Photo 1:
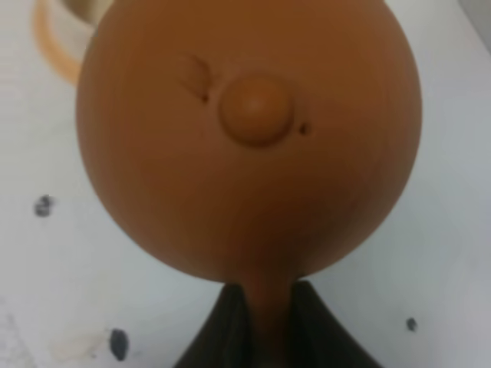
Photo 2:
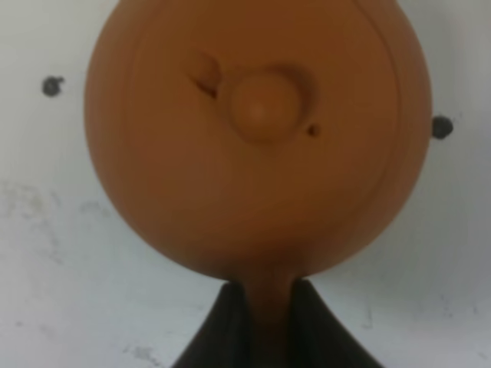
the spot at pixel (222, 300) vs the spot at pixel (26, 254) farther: The spot at pixel (26, 254)
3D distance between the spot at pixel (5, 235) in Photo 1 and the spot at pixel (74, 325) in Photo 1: 0.050 metres
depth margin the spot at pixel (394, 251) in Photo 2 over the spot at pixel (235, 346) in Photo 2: 0.084 metres
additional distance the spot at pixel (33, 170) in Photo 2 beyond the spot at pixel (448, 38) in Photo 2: 0.031 metres
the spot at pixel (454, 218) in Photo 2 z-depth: 0.167 metres
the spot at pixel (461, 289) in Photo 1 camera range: 0.302 metres
